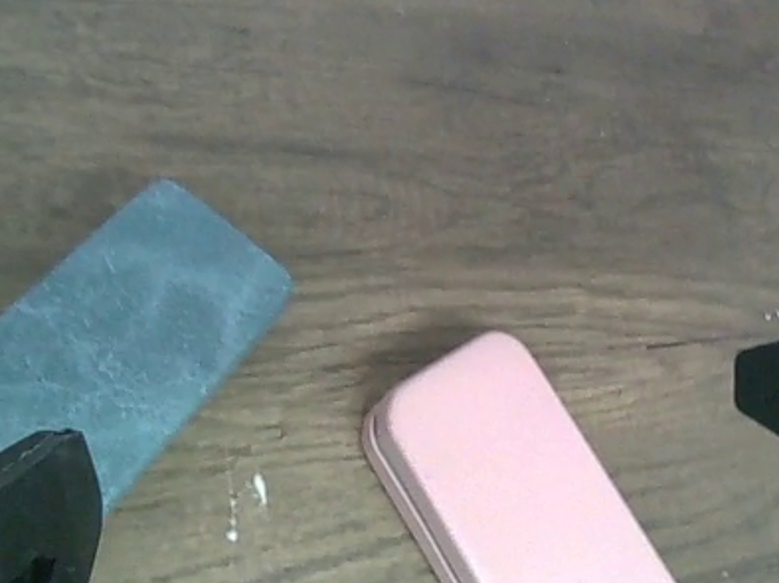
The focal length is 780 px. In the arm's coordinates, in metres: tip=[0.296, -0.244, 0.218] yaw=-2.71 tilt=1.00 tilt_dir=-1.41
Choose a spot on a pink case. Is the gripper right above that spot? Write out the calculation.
Pink case: pixel (548, 568)
Spot straight below the gripper: (223, 567)
Error right in the image ≈ 0.108 m
Error up in the image ≈ 0.000 m
Image right, in the arm's axes = (cos(yaw), sin(yaw)) = (cos(-2.71), sin(-2.71)) = (-0.908, -0.418)
Image up, in the arm's axes = (-sin(yaw), cos(yaw)) = (0.418, -0.908)
Move = error right × image right + error up × image up = 0.108 × (-0.908, -0.418) + 0.000 × (0.418, -0.908) = (-0.098, -0.045) m
Target = tip + move = (0.296, -0.244) + (-0.098, -0.045) = (0.198, -0.289) m
Length of the move = √((-0.098)² + (-0.045)²) = 0.108 m
Lined up (within 0.02 m)? 0.108 ≥ 0.02, so no
